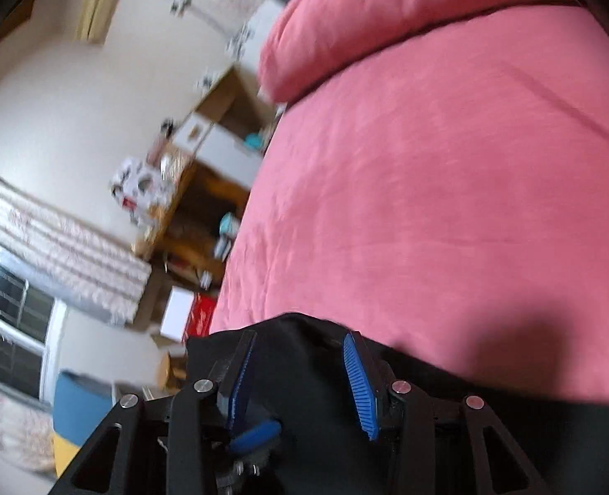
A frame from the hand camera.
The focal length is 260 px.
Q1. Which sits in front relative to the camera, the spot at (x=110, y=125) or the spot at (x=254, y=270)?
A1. The spot at (x=254, y=270).

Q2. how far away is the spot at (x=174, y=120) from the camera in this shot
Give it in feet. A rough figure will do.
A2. 6 ft.

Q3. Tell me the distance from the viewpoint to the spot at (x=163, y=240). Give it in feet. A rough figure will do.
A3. 4 ft.

